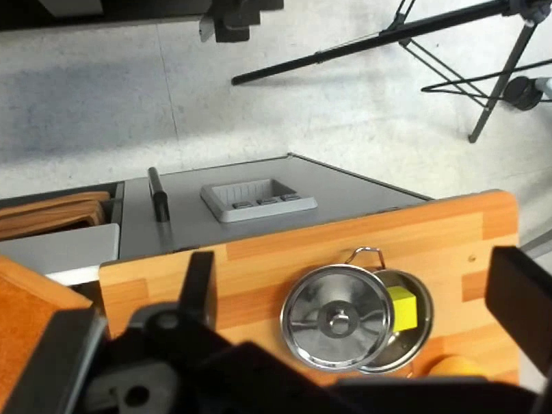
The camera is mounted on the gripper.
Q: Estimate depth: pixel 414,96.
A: approximately 1.083 metres
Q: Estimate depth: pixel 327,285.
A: approximately 0.432 metres
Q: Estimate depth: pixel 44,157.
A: approximately 0.912 metres
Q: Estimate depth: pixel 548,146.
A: approximately 1.199 metres
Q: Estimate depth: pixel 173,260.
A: approximately 0.418 metres
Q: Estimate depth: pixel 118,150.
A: approximately 0.943 metres
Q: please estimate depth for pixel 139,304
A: approximately 0.416 metres
